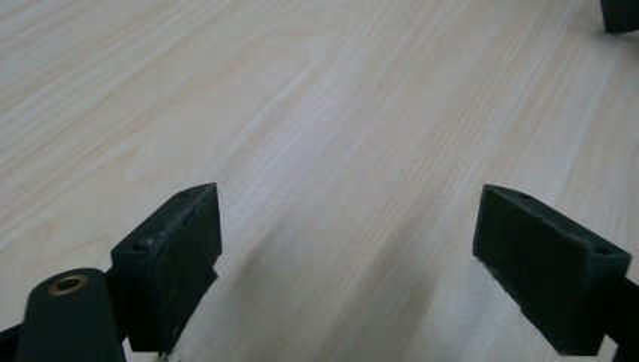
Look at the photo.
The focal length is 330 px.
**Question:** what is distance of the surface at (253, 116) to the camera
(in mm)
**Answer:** around 147 millimetres

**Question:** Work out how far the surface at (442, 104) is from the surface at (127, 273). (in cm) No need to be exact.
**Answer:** around 14 centimetres

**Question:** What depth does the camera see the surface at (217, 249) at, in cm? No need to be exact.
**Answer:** around 9 centimetres

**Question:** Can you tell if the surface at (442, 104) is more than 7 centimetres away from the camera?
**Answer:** yes

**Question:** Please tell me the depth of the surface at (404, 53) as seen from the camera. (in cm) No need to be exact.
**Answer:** around 17 centimetres

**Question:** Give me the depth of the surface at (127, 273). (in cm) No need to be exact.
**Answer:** around 6 centimetres

